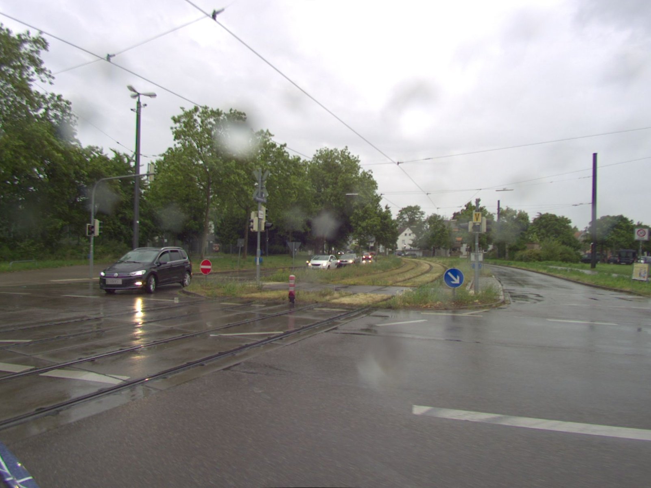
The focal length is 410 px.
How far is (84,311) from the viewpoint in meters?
10.2

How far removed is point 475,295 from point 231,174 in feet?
71.6

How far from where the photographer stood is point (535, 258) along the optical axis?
202ft

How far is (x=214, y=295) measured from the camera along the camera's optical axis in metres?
13.6

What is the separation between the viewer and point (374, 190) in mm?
61261

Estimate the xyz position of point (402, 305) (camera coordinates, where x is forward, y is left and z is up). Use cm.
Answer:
(1148, -216, -168)

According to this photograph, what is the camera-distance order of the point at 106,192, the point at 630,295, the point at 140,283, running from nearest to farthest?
the point at 140,283 → the point at 630,295 → the point at 106,192

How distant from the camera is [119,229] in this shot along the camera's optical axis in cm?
3551

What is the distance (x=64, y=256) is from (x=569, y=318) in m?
32.5

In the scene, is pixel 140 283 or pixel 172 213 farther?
pixel 172 213

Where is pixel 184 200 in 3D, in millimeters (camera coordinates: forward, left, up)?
(42805, 15013, 4542)

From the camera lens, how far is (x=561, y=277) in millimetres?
30298

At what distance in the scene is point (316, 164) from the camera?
5925 centimetres

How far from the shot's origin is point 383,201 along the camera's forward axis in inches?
1693

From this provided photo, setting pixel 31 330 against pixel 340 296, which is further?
pixel 340 296

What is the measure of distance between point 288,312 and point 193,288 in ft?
15.5

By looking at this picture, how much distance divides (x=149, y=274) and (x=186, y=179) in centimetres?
1789

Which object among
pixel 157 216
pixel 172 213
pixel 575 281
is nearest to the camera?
pixel 575 281

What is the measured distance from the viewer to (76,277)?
22811 millimetres

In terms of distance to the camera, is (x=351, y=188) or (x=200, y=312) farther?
(x=351, y=188)

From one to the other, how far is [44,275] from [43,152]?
24.1ft

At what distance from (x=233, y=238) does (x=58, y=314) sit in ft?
151

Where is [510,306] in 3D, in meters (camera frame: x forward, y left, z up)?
(13.36, -5.98, -1.95)
